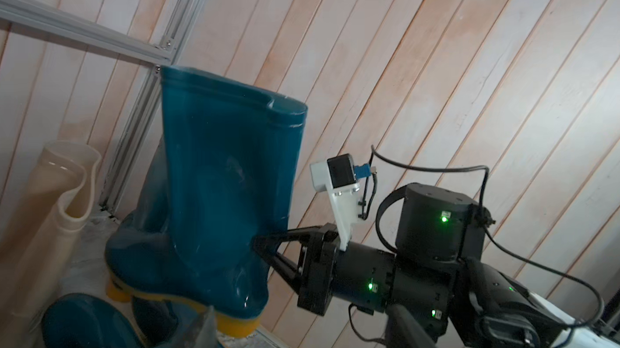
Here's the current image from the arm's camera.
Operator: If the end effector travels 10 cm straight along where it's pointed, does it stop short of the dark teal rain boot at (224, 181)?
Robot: Yes
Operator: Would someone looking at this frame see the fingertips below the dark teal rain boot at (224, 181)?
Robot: Yes.
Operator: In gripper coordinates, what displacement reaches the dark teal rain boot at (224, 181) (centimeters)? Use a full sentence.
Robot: Measured from the fingertips in the gripper frame, the dark teal rain boot at (224, 181) lies 8.1 cm left, 7.8 cm down and 20.4 cm forward.
